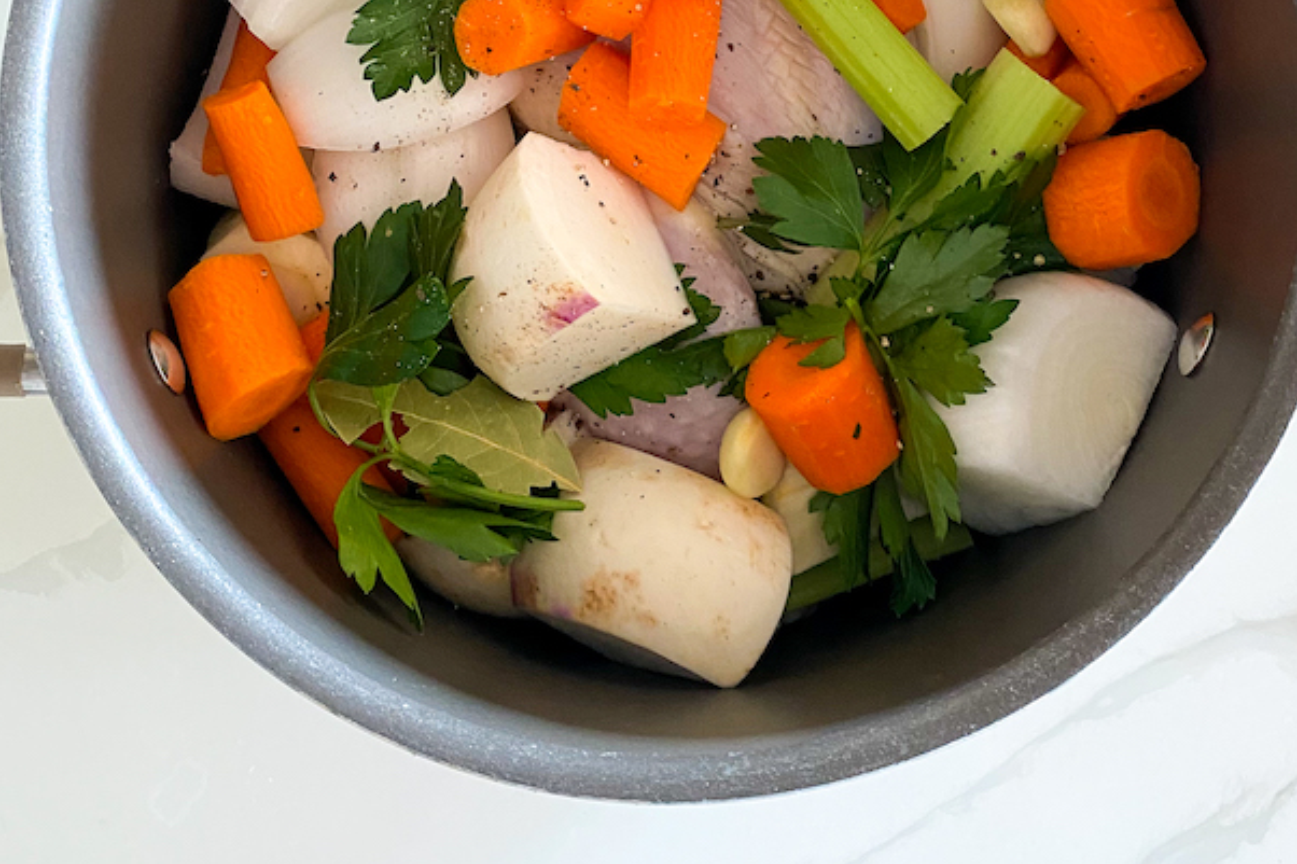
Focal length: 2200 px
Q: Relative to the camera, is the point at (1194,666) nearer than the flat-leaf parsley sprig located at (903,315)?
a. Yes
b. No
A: b
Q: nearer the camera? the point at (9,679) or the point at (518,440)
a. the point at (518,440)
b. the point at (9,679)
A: a
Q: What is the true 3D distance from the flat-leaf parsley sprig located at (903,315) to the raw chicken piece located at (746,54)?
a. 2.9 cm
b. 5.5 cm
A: b
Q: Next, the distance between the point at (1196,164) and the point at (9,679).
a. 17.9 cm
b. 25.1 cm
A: b
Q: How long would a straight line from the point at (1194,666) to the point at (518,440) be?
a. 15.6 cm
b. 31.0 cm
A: a
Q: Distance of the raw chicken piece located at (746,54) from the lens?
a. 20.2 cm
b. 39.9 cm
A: b
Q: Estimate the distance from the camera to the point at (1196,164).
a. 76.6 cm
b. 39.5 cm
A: b
